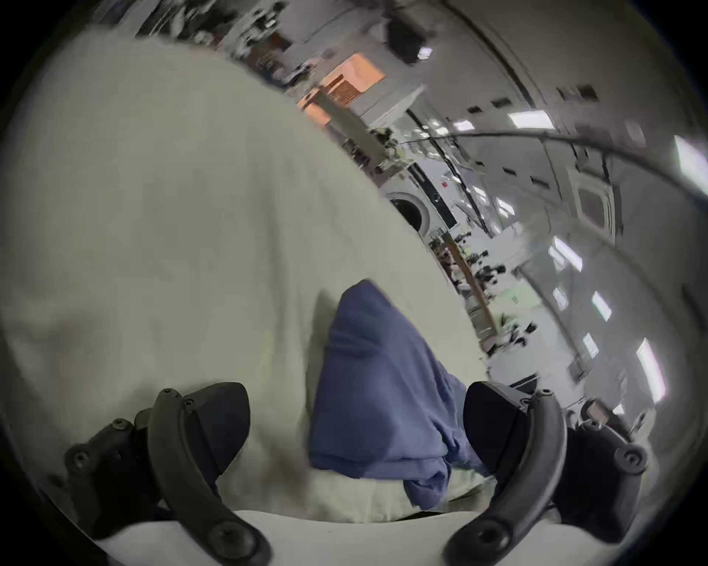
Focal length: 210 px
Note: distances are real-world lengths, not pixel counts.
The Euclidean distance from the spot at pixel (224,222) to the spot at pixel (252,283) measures 5 centimeters.
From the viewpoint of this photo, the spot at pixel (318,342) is 15 centimeters away.
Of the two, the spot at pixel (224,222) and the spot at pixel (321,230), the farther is the spot at pixel (321,230).
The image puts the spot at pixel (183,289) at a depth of 9 centimeters.
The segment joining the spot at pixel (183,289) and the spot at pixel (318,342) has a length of 10 centimeters.
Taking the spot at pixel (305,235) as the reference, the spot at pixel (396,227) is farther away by 48 centimeters.
